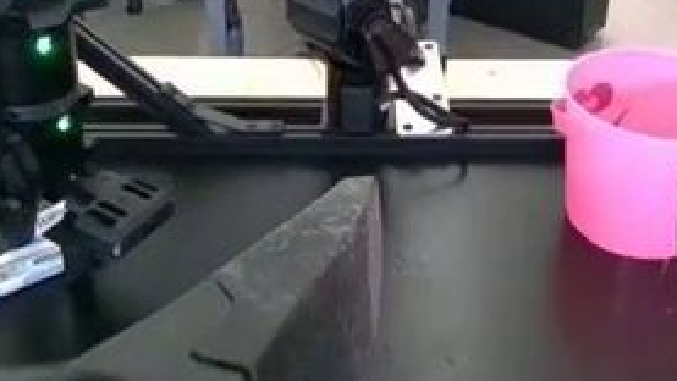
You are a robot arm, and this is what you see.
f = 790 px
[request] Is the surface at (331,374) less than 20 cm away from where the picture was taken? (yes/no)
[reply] Yes
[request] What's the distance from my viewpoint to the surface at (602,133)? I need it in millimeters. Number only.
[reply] 530
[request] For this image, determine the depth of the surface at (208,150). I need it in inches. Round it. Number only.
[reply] 28
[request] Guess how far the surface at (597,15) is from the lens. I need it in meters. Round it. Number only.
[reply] 2.72
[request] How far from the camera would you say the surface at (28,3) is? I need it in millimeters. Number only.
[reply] 442
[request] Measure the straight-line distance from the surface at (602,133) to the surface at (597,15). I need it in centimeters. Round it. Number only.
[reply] 239
